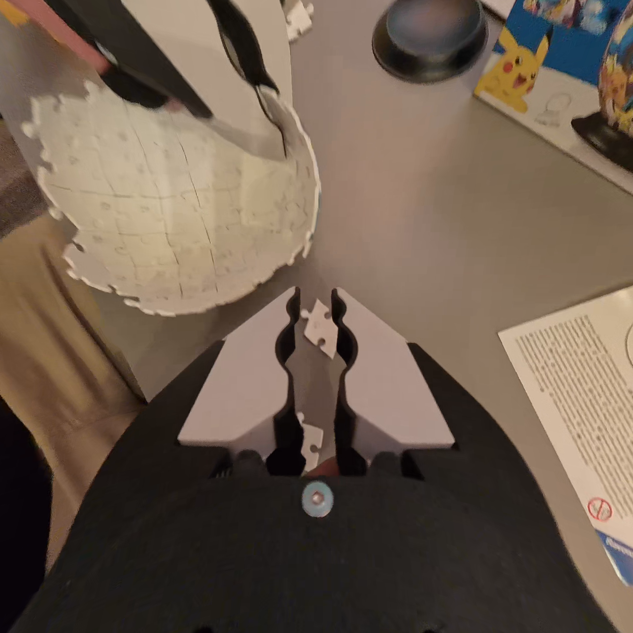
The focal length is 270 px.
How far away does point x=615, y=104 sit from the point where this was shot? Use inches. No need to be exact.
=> about 6 in
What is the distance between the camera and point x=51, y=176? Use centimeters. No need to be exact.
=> about 14 cm
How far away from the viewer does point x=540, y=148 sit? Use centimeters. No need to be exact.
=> about 20 cm
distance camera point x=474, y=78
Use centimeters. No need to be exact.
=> about 21 cm
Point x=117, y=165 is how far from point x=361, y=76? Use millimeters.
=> about 203 mm
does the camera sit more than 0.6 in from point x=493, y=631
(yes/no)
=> yes
